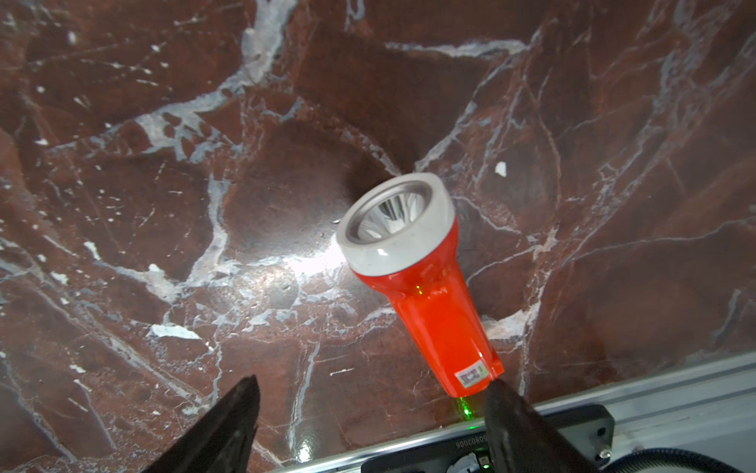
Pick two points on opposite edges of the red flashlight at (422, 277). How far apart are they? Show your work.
Physical size ≈ 11.8 cm
Edge pixels: (377, 186), (479, 391)
Size in pixels = √((479 − 377)² + (391 − 186)²) = 229 px
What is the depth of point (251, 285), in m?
0.150
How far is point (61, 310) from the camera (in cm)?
15.3
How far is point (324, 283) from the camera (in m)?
0.151
